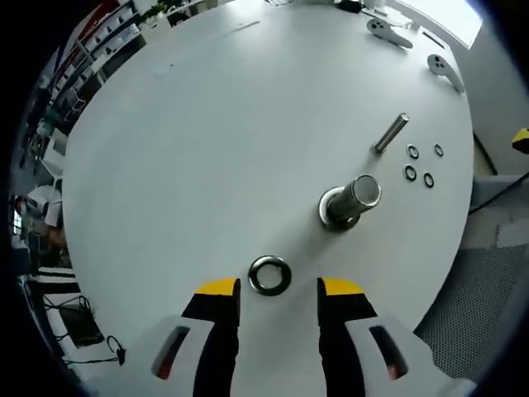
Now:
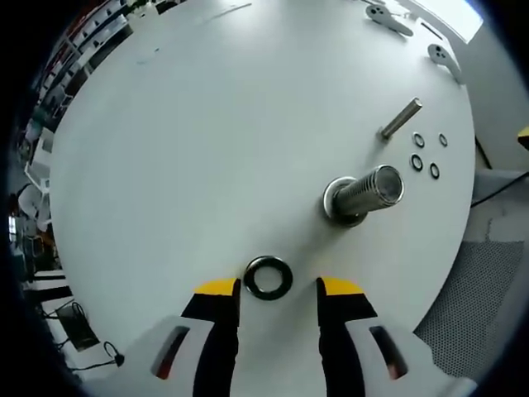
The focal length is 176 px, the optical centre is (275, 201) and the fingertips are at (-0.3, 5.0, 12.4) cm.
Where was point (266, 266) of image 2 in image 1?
[268, 264]
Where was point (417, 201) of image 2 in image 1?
[412, 208]
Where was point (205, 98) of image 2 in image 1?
[216, 114]
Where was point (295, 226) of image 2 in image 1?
[295, 229]
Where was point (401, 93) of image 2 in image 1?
[397, 106]
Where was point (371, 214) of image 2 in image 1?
[362, 219]
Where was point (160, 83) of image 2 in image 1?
[174, 97]
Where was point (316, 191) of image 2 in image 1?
[315, 199]
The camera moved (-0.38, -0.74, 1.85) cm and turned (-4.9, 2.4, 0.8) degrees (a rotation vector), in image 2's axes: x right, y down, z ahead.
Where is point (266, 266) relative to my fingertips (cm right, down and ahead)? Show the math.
Match in image 1: (268, 264)
Lens distortion: small
With the camera's turn undone = (268, 264) rotated by (4.9, -2.4, -0.8) degrees = (262, 248)
Disparity in y = 248 - 266 = -18 px
Pixels from centre = 248 - 201 = 47 px
Depth = (focal length · move down - pixels from centre · move ahead) / disparity = (176 · (-0.74) - 47 · 1.85) / (-18) = (-130.24 - 86.95) / (-18) = -217.19 / (-18) = 12.1 cm
Right of the camera ≈ -0.7 cm
Down from the camera ≈ 4.6 cm
From the fingertips = (right, down, depth) - fingertips = (-0.7, 4.6, 12.1) - (-0.3, 5.0, 12.4) = (-0.4, -0.4, -0.3) cm
Would the fingertips close on that exact spot? yes
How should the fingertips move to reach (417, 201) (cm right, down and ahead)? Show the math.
Match in image 1: (412, 208)
Lens distortion: too large to triangulate
Estimated depth ≈ 13.1 cm
Right of the camera ≈ 14.0 cm
Down from the camera ≈ 0.0 cm
From the fingertips = (right, down, depth) - fingertips = (14.0, 0.0, 13.1) - (-0.3, 5.0, 12.4) = (14.3, -5.0, 0.7) cm
Would the fingertips close on that exact spot? no
